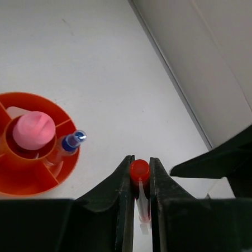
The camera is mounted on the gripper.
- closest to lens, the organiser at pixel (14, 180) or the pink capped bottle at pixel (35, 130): The pink capped bottle.
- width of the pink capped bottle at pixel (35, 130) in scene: 4 cm.
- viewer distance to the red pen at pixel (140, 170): 11 cm.
